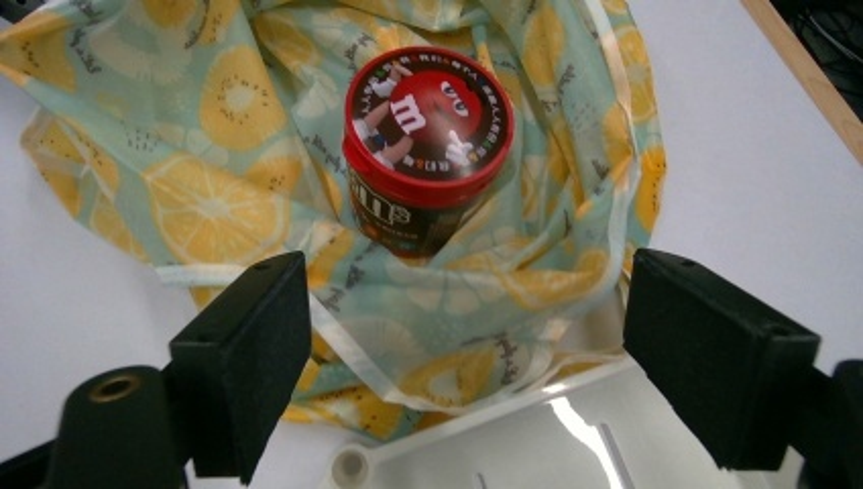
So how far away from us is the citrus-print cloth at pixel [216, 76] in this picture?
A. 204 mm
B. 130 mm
A
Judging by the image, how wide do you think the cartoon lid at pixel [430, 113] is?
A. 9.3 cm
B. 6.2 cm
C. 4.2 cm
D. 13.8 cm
B
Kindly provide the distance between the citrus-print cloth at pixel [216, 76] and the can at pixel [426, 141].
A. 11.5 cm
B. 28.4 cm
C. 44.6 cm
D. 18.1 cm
A
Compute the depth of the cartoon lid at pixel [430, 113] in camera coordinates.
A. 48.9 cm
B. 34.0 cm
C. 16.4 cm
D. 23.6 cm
C
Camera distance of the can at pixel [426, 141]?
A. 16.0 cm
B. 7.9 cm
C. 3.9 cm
A
